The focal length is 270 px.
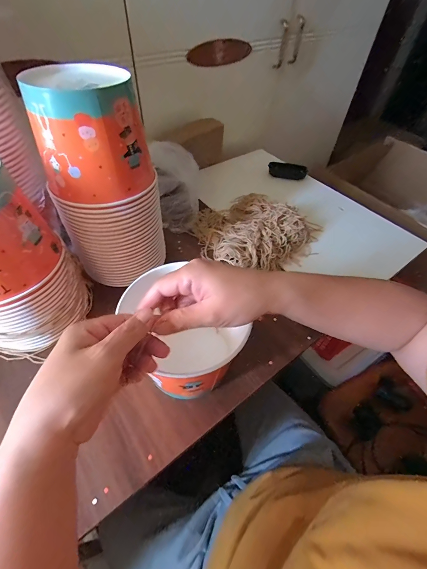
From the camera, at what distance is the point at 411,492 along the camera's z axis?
0.696 feet

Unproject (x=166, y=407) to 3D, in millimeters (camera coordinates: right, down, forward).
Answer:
(-67, 175, 387)

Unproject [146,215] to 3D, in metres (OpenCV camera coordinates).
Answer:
(-0.116, -0.119, 0.467)

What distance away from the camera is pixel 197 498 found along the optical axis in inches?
22.07

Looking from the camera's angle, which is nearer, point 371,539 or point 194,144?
point 371,539

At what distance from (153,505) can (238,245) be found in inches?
21.13

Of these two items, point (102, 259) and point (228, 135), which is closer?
point (102, 259)

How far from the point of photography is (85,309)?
47.1 centimetres

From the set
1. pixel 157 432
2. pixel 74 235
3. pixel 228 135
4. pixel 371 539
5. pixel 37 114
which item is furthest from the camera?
pixel 228 135

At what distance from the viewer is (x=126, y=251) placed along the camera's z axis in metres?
0.511

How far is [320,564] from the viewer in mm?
210

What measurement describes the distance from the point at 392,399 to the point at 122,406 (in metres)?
0.688

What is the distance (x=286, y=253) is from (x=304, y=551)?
462mm

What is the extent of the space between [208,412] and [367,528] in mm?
219

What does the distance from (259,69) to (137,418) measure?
36.83 inches

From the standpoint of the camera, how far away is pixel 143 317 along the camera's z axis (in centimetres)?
22.9

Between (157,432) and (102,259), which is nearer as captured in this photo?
(157,432)

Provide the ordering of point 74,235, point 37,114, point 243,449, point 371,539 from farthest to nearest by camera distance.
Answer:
point 243,449, point 74,235, point 37,114, point 371,539

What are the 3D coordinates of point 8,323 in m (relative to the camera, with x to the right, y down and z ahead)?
(-0.294, 0.056, 0.388)

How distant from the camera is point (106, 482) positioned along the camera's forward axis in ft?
1.083

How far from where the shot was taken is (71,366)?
18.8 cm

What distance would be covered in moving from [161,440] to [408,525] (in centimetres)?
27.1

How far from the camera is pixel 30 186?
0.444 metres
